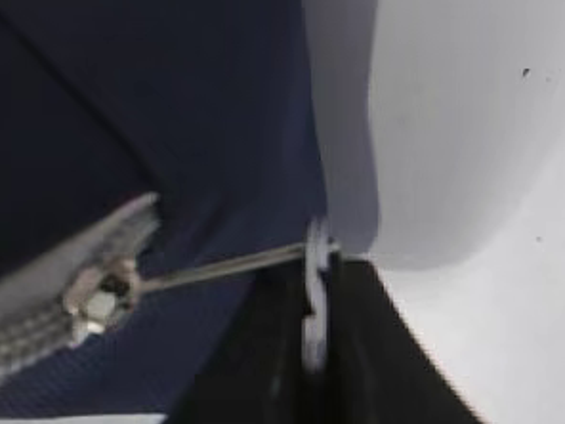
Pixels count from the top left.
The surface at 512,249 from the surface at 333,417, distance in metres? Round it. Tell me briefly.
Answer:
It's about 0.14 metres.
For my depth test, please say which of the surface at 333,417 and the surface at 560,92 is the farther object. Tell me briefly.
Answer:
The surface at 560,92 is the farther one.
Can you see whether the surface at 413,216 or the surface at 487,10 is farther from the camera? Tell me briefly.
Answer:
The surface at 413,216 is further away.
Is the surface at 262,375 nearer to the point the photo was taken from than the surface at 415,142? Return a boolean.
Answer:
true
